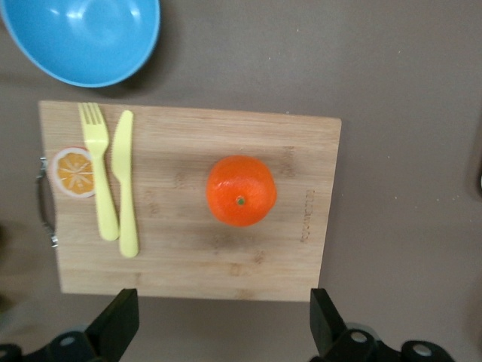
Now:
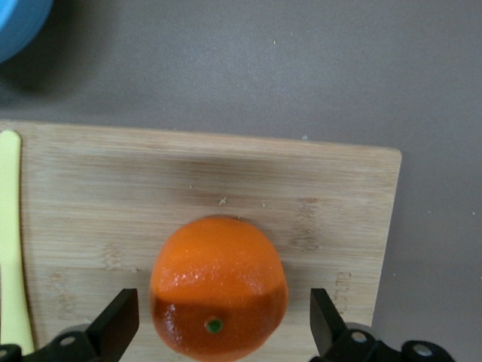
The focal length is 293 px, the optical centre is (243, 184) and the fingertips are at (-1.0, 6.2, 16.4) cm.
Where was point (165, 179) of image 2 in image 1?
[209, 136]
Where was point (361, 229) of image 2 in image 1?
[319, 164]
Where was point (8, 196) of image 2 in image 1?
[126, 146]
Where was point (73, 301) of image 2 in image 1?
[157, 207]
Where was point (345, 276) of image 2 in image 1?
[311, 192]
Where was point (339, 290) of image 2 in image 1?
[307, 201]
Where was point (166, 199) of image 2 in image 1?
[210, 147]
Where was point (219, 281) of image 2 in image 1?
[242, 182]
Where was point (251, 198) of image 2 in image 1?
[257, 146]
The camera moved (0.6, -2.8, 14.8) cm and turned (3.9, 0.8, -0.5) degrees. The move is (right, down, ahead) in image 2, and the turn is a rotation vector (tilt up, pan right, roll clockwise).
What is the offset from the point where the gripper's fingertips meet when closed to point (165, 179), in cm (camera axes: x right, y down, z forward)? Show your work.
Same point in image 1: (209, 136)
Lens distortion: small
Without the rotation = (209, 136) rotated by (-3.9, -0.8, 0.5) degrees = (205, 156)
Disparity in x = 205 − 165 = 40 px
Pixels from centre = 205 − 243 = -38 px
Depth = (focal length × move right − pixels from centre × move ahead) ÷ disparity = (293 × 0.6 − (-38) × 14.8) ÷ 40 = (175.8 − (-562.4)) ÷ 40 = 738.2 ÷ 40 = 18.5 cm
Right of the camera = (x − centre x) × depth ÷ focal length = (165 − 243) × 18.5 ÷ 293 = -4.9 cm
Down from the camera = (y − centre y) × depth ÷ focal length = (179 − 184) × 18.5 ÷ 293 = -0.3 cm
From the fingertips = (right, down, depth) − fingertips = (-4.9, -0.3, 18.5) − (-1.0, 6.2, 16.4) = (-3.9, -6.5, 2.1) cm
Between the fingers? no
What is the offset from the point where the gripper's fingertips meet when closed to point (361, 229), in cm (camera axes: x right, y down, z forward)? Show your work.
Same point in image 1: (319, 164)
Lens distortion: small
Without the rotation = (319, 164) rotated by (-3.9, -0.8, 0.5) degrees = (315, 185)
Disparity in x = 315 − 361 = -46 px
Pixels from centre = 315 − 243 = 72 px
Depth = (focal length × move right − pixels from centre × move ahead) ÷ disparity = (293 × 0.6 − 72 × 14.8) ÷ (-46) = (175.8 − 1065.6) ÷ (-46) = -889.8 ÷ (-46) = 19.3 cm
Right of the camera = (x − centre x) × depth ÷ focal length = (361 − 243) × 19.3 ÷ 293 = 7.8 cm
Down from the camera = (y − centre y) × depth ÷ focal length = (229 − 184) × 19.3 ÷ 293 = 3.0 cm
From the fingertips = (right, down, depth) − fingertips = (7.8, 3.0, 19.3) − (-1.0, 6.2, 16.4) = (8.8, -3.2, 2.9) cm
Between the fingers? no
